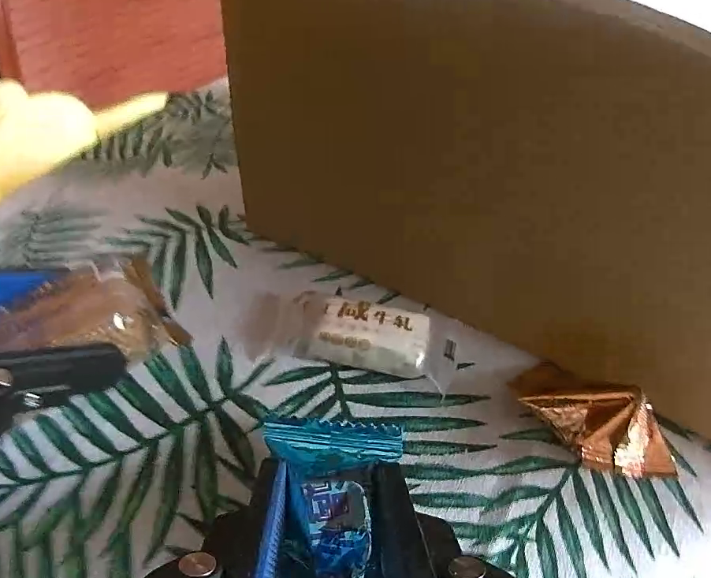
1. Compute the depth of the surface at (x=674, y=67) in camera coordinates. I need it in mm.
89 mm.
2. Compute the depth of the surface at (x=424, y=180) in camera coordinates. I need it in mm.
154 mm.
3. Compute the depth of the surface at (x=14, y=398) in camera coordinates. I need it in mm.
109 mm.
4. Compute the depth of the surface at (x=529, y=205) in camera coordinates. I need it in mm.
137 mm.
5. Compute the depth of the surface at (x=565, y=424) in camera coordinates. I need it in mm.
138 mm.
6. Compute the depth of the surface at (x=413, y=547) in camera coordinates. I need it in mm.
77 mm.
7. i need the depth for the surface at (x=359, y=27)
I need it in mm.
130 mm.
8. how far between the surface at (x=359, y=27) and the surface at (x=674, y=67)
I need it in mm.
88 mm.
